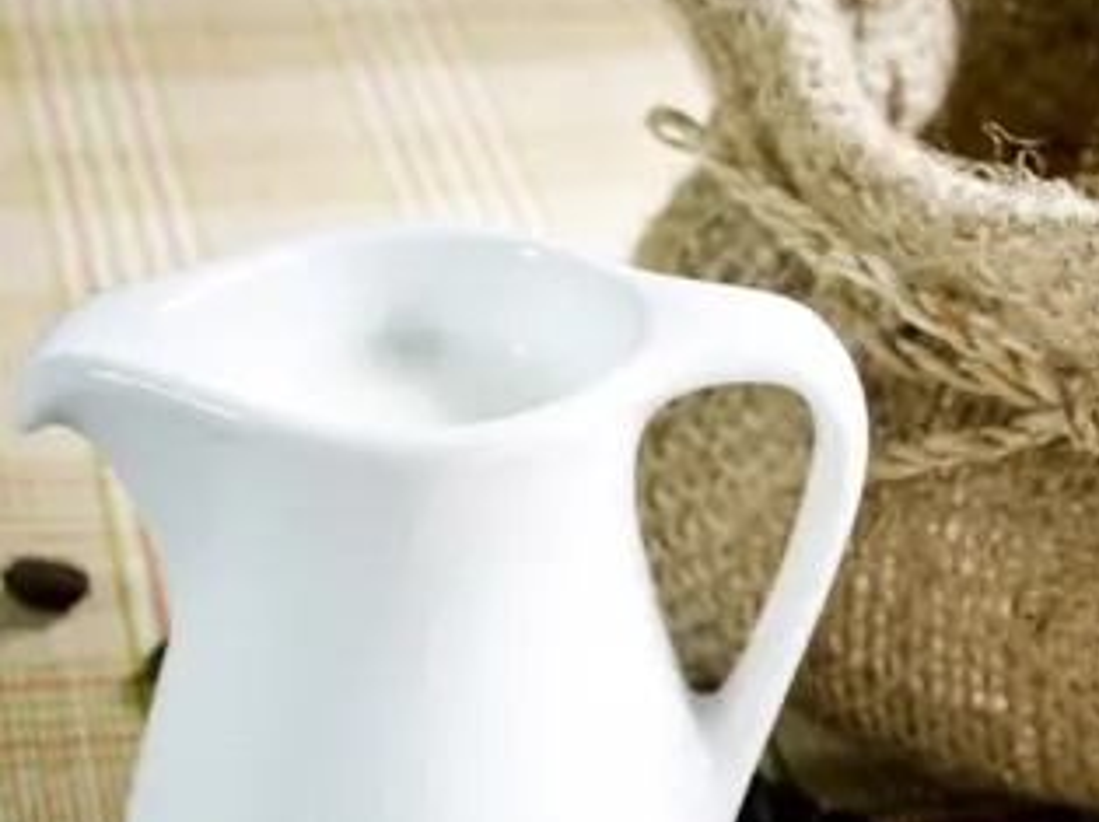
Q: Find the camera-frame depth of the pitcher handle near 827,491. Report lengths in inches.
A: 22.3
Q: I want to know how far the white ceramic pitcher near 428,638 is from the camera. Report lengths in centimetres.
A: 54.6
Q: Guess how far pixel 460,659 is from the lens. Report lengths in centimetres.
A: 54.8
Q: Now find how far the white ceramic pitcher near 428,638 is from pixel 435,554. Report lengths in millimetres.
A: 11
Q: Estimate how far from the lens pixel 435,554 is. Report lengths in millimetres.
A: 539
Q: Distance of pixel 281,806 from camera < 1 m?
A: Yes
